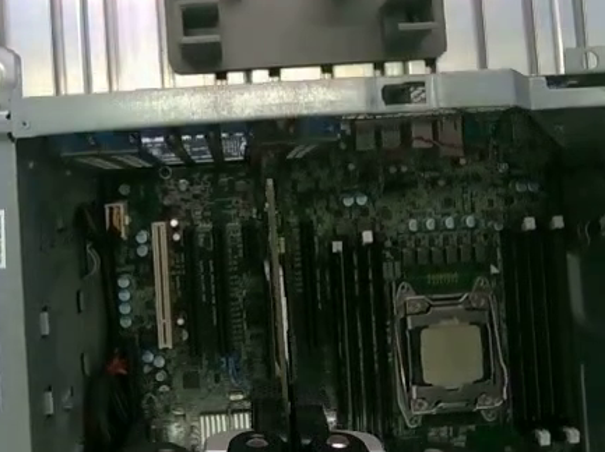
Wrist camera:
* **measured depth of the socket located at (452, 350):** 401 millimetres
* **point (14, 359) camera range:** 234 millimetres
* **point (214, 211) observed depth:** 386 millimetres
* **camera-to-point (20, 17) distance:** 382 millimetres
* **point (401, 163) distance from lens:** 396 millimetres
* **depth reading for point (401, 105):** 247 millimetres
